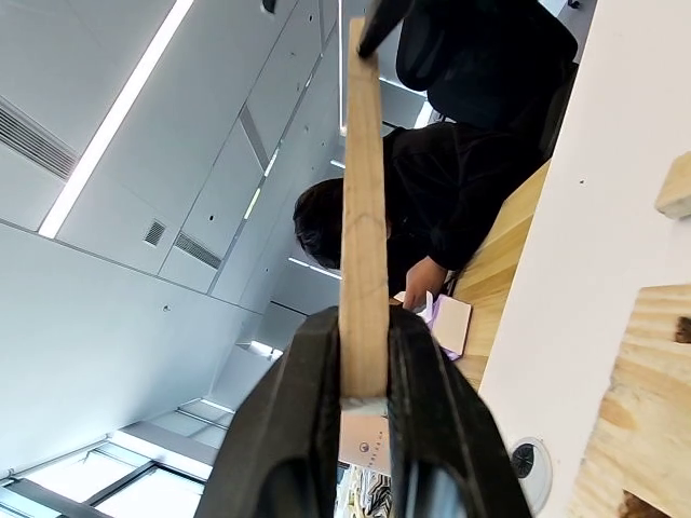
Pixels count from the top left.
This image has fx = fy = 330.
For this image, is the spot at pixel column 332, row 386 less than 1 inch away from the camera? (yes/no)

No.

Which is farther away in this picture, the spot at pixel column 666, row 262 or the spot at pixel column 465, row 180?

The spot at pixel column 465, row 180.

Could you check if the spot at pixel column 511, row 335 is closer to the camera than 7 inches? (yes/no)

No.

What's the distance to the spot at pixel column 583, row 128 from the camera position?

15.6 inches.

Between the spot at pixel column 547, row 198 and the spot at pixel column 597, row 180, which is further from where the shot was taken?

The spot at pixel column 547, row 198.

